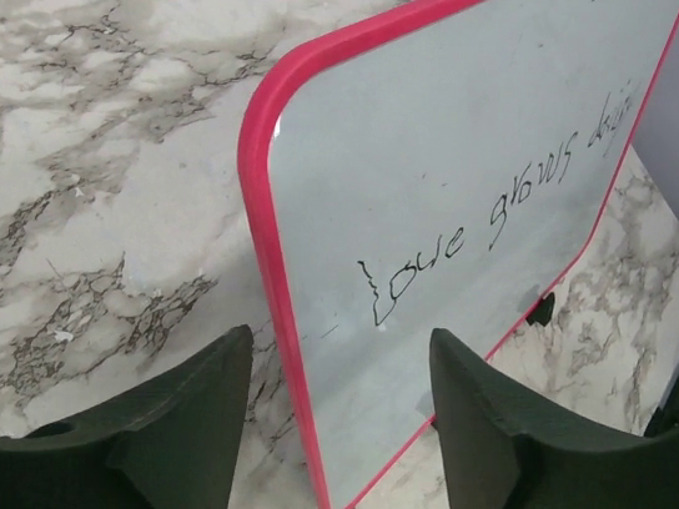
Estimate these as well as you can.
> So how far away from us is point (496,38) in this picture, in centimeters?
17.8
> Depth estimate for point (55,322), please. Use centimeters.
27.5
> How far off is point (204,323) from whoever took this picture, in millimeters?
312
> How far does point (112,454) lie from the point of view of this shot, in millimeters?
65
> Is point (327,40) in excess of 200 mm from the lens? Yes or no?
No
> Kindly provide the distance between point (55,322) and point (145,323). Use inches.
1.8
